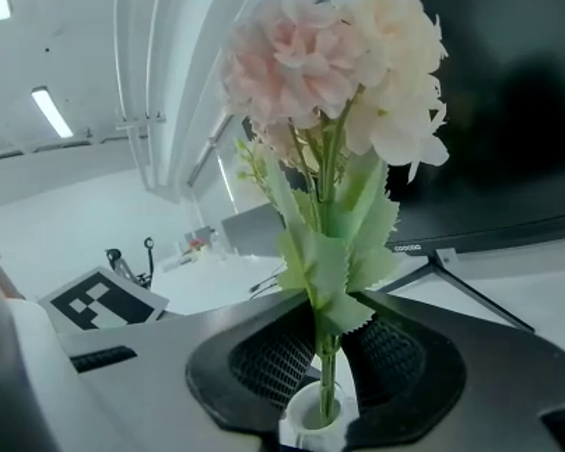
[request] The surface at (136, 175) nearer to the lens than the surface at (499, 244)? Write 1 for yes and 0 for no.
[reply] 0
[request] Of the surface at (185, 172) and the surface at (185, 287), which sits deeper in the scene?
[reply] the surface at (185, 172)
[request] I'd like to know the distance between the surface at (374, 62) and the surface at (185, 172). [mm]
[reply] ~3381 mm
[request] Tell me which of the surface at (488, 158) and the surface at (374, 62) is more distant from the lens.
[reply] the surface at (488, 158)
[request] From the viewpoint of this shot, is the surface at (182, 213) under 2300 mm away? Write 1 for yes and 0 for no.
[reply] 0
[request] Could you work out the distance between the surface at (182, 213) and the surface at (185, 287)? [mm]
[reply] ~2829 mm
[request] Measure the surface at (499, 244) to the surface at (136, 175), straight line. [mm]
[reply] ~4512 mm
